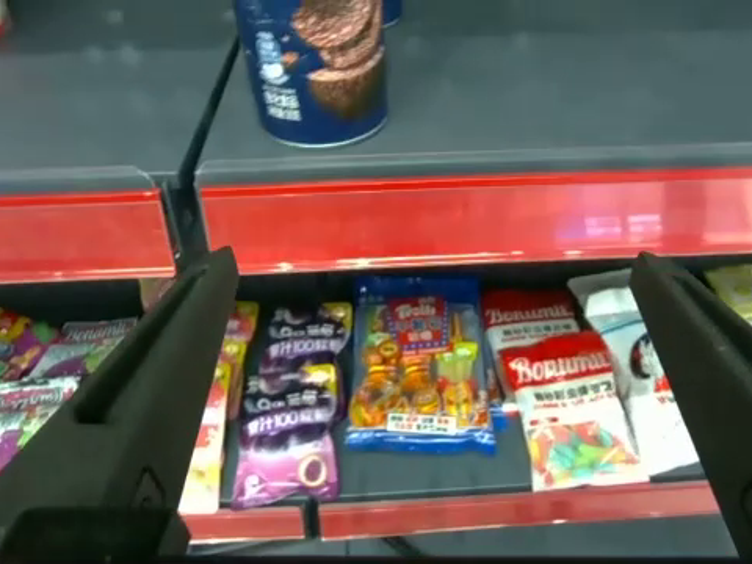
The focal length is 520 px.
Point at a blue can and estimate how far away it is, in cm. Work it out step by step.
Location: (314, 49)
Endpoints: (248, 73), (384, 73)
Size in pixels = 384 − 248 = 136 px
Actual size ≈ 6.0 cm
Distance = focal length × actual size / size in pixels = 520 × 6.0 / 136 = 22.9 cm
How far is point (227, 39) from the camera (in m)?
0.317
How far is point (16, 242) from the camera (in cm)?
23.5
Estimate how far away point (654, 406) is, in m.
0.569
